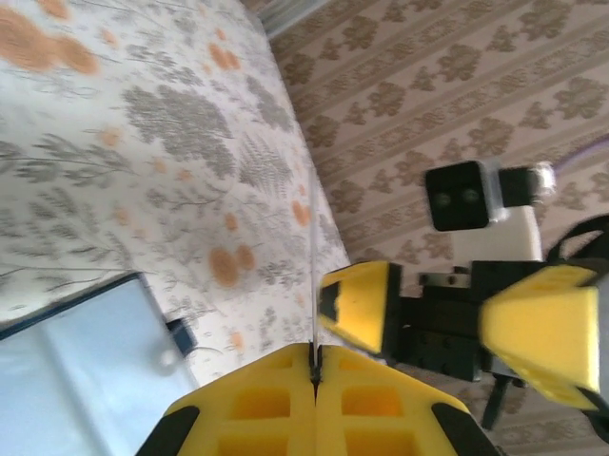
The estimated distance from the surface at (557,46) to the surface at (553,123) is 12.0 cm.
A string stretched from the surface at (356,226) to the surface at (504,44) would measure 39.3 cm.
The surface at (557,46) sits 56.9 cm from the camera.
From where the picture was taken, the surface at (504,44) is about 59.9 cm away.
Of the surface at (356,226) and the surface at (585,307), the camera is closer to the surface at (585,307).
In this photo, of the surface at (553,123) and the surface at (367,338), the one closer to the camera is the surface at (367,338).
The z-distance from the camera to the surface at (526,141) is 59.1 cm.
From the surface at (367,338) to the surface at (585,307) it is 12.1 cm.
